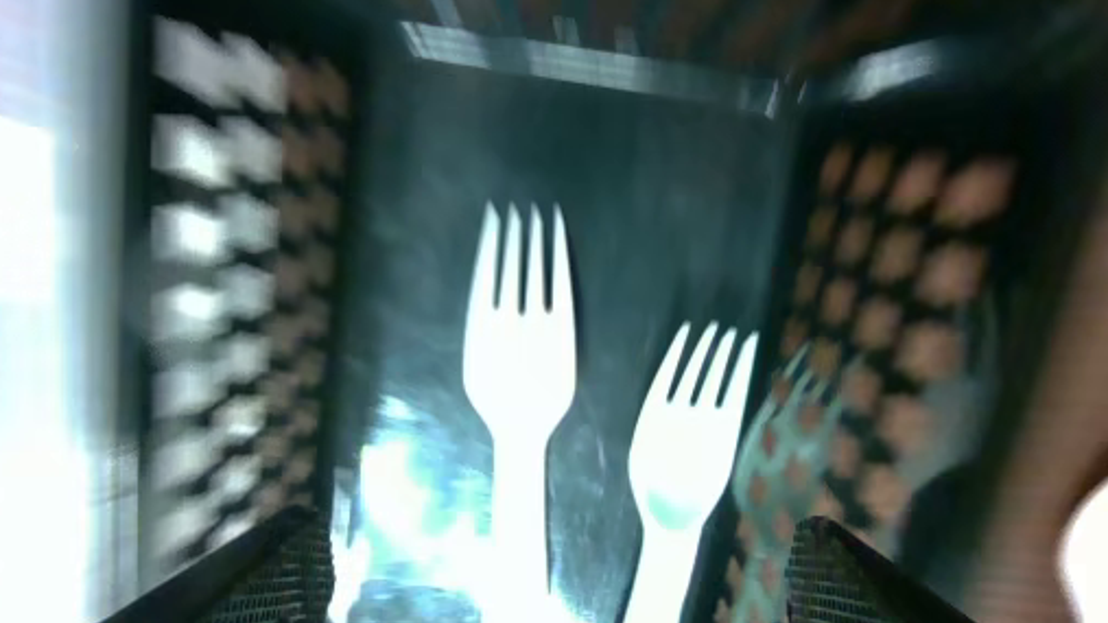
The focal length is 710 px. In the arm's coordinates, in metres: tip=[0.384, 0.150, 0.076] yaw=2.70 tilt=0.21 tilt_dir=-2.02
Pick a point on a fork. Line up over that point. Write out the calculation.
Fork: at (521, 335)
Where the gripper would land: (555, 383)
Gap right in the image ~ -0.008 m
Gap up in the image ~ 0.012 m
Image right, in the arm's axes = (cos(yaw), sin(yaw)) = (cos(2.70), sin(2.70)) = (-0.904, 0.427)
Image up, in the arm's axes = (-sin(yaw), cos(yaw)) = (-0.427, -0.904)
Move = gap right * image right + gap up * image up = -0.008 * (-0.904, 0.427) + 0.012 * (-0.427, -0.904) = (0.002, -0.014) m
Goal = tip + move = (0.384, 0.150) + (0.002, -0.014) = (0.386, 0.136) m
Length of the move = sqrt(0.002**2 + (-0.014)**2) = 0.014 m
Already lined up (within 0.02 m)? 0.014 < 0.02, so yes
